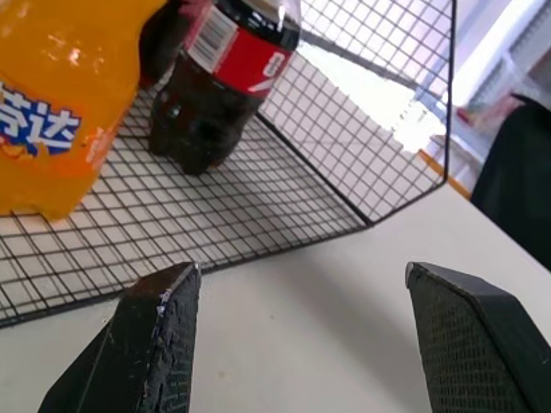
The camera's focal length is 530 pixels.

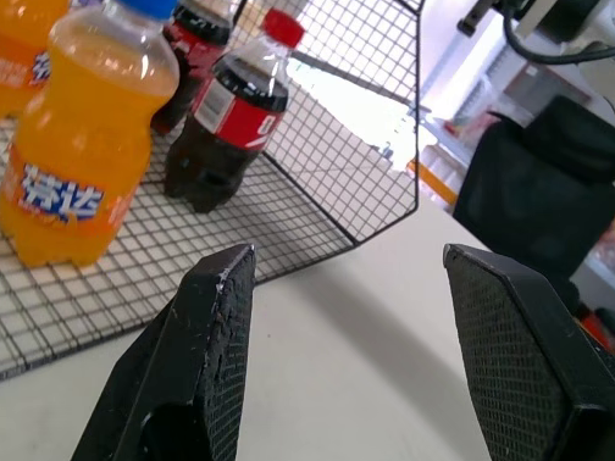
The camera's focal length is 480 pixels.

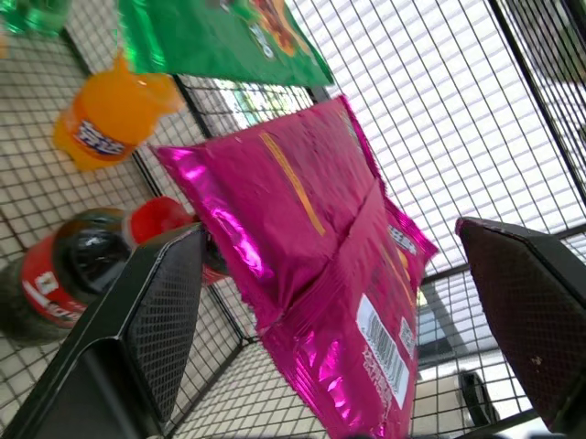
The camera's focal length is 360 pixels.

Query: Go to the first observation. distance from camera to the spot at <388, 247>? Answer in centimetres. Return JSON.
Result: {"value_cm": 42.7}
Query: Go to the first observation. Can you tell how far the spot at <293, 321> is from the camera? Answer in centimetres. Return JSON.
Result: {"value_cm": 28.4}
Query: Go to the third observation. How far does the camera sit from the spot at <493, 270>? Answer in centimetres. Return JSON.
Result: {"value_cm": 8.7}
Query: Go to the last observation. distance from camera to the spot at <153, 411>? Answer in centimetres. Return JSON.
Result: {"value_cm": 6.8}
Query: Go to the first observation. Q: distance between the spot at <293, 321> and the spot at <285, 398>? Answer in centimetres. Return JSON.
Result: {"value_cm": 5.4}
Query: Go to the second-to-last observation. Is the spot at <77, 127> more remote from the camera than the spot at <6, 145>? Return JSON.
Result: {"value": false}
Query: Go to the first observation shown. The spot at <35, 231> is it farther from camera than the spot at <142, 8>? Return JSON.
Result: {"value": true}
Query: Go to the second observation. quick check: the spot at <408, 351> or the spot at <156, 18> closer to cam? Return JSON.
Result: {"value": "spot at <156, 18>"}
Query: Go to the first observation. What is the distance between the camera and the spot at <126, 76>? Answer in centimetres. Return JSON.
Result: {"value_cm": 20.6}
